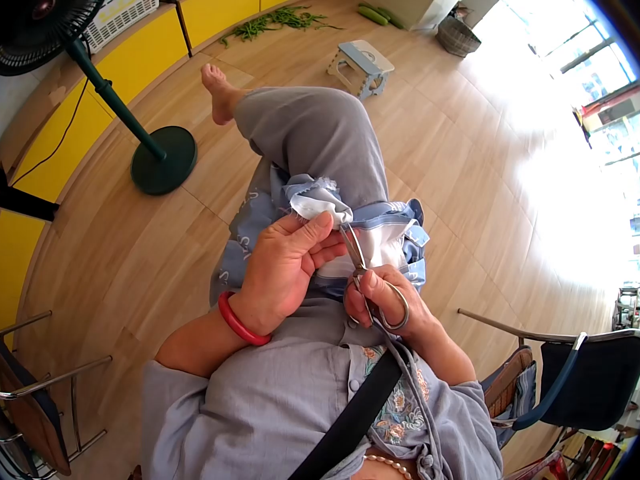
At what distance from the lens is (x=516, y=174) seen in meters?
1.195

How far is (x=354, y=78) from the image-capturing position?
97.7 centimetres

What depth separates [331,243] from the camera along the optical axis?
0.863ft

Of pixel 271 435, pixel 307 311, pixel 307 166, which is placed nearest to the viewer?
pixel 271 435

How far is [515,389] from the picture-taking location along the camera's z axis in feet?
1.505

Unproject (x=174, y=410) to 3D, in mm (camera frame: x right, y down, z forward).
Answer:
(-148, 174, 172)

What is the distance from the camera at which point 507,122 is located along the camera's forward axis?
4.160 feet

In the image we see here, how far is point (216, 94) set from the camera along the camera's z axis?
0.504 metres

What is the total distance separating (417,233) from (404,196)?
680 millimetres

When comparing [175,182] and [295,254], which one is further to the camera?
[175,182]

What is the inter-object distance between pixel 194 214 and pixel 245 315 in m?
0.727

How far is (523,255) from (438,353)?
1415 mm

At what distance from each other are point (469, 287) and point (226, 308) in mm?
1145

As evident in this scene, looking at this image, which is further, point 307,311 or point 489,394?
point 489,394

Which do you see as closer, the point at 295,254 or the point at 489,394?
the point at 295,254

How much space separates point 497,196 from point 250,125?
136.6 cm

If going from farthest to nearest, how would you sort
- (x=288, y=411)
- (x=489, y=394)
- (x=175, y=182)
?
(x=175, y=182)
(x=489, y=394)
(x=288, y=411)

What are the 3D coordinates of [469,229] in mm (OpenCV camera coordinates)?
(738, -65, 1047)

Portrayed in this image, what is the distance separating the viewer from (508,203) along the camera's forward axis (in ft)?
3.709

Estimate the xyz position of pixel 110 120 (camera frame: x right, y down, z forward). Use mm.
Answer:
(-984, -602, 738)

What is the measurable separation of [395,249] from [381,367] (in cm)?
16.2

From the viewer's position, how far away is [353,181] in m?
0.323

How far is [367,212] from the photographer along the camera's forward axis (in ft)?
1.085
